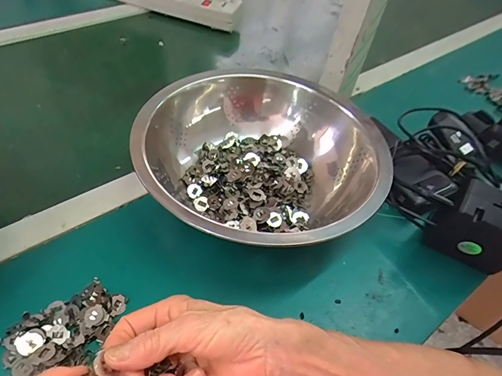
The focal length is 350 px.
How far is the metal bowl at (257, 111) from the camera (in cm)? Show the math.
Endpoints: (131, 158), (391, 158)
Physical size ≈ 28.9 cm
Apparent size = 391 - 131 = 260 px
Distance = focal length * physical size / apparent size = 350 * 28.9 / 260 = 38.9 cm
